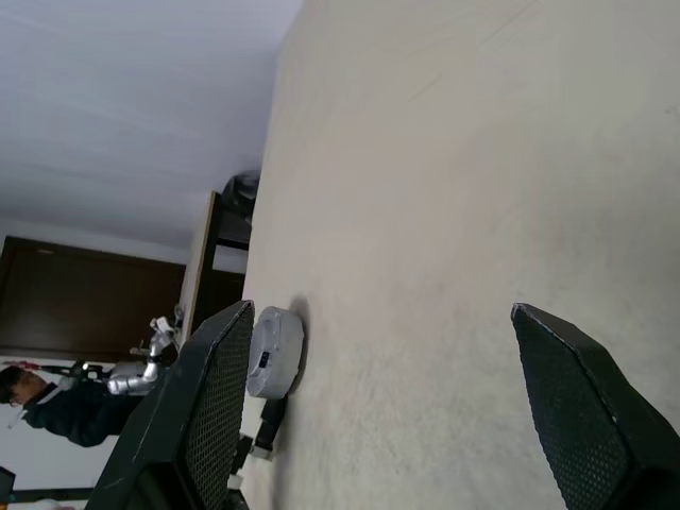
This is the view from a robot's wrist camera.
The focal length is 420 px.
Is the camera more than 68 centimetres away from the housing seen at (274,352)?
No.

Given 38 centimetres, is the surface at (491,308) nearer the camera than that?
Yes.

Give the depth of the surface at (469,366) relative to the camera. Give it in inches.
Around 7.0 inches.

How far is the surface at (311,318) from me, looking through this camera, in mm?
Around 364 millimetres.

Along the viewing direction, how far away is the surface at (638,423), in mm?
Around 65 millimetres.

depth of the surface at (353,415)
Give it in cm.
Around 26.2 centimetres.

